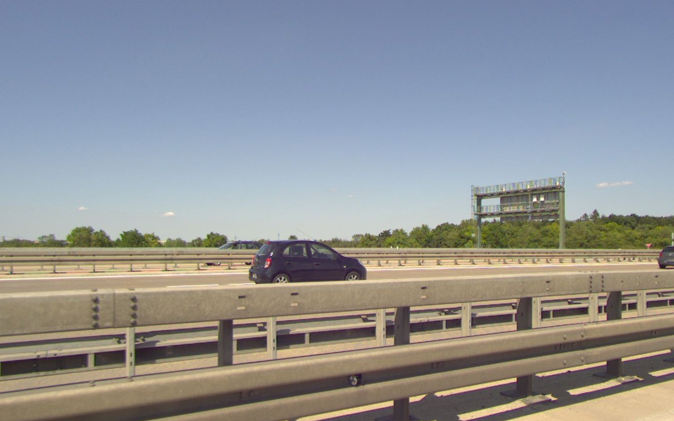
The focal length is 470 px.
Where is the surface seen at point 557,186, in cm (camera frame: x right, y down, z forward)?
(2913, -305, 6264)

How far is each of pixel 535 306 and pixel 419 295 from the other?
12.7 feet

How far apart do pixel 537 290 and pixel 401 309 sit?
4.36 ft

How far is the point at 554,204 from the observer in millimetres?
62912

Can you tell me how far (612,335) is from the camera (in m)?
4.15

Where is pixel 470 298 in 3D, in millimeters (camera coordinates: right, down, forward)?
(1012, 637, 3551)

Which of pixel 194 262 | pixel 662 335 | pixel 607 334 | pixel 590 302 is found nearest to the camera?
pixel 607 334

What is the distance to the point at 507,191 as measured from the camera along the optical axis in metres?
69.7

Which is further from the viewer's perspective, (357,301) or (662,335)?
(662,335)

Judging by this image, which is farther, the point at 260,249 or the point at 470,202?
the point at 470,202

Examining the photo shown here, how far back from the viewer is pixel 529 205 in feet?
217

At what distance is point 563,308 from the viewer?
24.4 ft

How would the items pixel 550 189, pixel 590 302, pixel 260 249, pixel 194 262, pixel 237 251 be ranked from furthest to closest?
pixel 550 189, pixel 260 249, pixel 237 251, pixel 194 262, pixel 590 302

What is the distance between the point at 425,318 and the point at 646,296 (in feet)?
16.2

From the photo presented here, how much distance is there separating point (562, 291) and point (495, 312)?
2.67 m

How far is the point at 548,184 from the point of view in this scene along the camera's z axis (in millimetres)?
63710

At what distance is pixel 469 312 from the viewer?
6135 millimetres

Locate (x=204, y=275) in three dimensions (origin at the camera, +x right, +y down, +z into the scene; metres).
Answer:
(-3.60, 1.70, 12.82)

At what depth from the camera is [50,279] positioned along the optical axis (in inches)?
600

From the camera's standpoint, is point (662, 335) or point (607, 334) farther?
point (662, 335)

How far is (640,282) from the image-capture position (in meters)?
4.68

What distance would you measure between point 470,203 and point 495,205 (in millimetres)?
4369

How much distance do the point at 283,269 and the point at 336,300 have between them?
37.0ft
